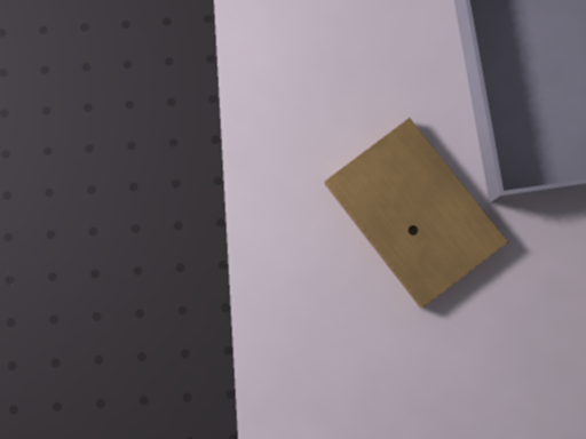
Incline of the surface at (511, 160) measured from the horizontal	0°
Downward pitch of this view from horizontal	83°
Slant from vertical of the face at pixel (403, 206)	90°
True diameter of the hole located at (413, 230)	0.6cm
